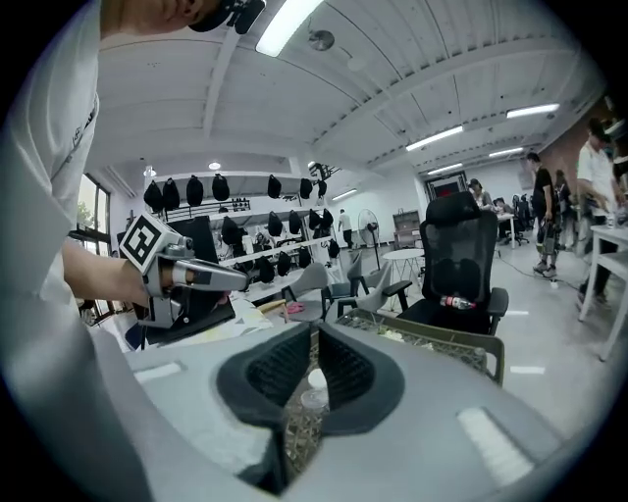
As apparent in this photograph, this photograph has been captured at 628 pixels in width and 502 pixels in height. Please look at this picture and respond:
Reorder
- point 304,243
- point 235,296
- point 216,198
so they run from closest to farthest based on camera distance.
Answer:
point 235,296
point 216,198
point 304,243

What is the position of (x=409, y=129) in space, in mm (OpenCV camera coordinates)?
(1961, -2514, 2263)

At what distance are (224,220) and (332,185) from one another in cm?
479.4

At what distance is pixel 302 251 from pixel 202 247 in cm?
114.9

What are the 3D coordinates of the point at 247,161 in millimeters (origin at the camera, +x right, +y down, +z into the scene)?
(-1651, -2129, 3048)

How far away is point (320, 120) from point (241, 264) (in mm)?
2472

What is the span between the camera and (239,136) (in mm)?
1749

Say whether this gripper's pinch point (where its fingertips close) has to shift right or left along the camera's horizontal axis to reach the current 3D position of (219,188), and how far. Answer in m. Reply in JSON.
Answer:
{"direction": "left", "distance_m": 0.844}

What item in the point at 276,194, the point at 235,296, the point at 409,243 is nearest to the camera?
the point at 235,296

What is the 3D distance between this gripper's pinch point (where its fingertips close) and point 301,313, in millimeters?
1249

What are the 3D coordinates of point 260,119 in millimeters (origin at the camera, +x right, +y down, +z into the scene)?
(-813, -1905, 1650)

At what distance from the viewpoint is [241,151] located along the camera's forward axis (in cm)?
187.2

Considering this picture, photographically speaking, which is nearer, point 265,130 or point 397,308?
point 397,308

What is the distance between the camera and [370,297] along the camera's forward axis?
2.733 feet

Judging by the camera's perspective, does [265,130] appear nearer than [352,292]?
No

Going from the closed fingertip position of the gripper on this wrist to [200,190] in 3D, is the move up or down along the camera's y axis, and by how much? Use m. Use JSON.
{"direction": "up", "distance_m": 0.546}

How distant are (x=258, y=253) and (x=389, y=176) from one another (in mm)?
4871

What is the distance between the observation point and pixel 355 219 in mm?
5594

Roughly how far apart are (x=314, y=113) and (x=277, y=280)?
250.0 cm

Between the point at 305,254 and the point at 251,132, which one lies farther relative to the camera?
the point at 251,132

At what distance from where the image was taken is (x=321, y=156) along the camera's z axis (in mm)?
2782

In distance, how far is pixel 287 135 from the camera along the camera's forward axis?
7.198 feet

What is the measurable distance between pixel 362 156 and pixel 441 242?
11.679ft

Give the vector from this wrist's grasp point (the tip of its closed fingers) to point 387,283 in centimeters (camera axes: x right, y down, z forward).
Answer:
(46.2, 16.9, 77.2)

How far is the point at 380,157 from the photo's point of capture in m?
3.498

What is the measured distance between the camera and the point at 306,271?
161.1 cm

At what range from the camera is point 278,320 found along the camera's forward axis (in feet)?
5.161
